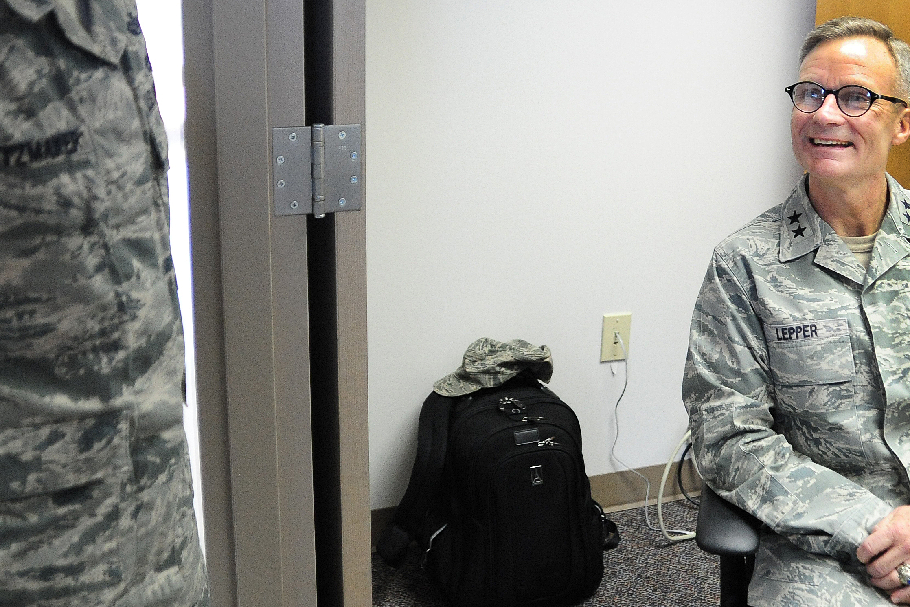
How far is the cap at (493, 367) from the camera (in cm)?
242.1
